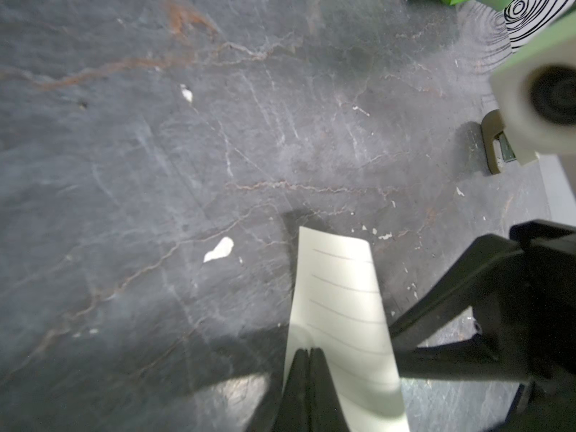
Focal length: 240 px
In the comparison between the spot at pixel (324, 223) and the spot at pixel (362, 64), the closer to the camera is the spot at pixel (324, 223).
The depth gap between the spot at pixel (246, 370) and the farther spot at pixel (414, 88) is 104 mm.
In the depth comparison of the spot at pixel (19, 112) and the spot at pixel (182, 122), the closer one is the spot at pixel (19, 112).
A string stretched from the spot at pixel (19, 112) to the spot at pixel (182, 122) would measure 38 mm.
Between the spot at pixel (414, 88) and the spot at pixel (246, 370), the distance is 217 mm.
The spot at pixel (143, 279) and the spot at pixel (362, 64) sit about 164 mm from each other.
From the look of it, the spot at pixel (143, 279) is 75 mm from the camera.
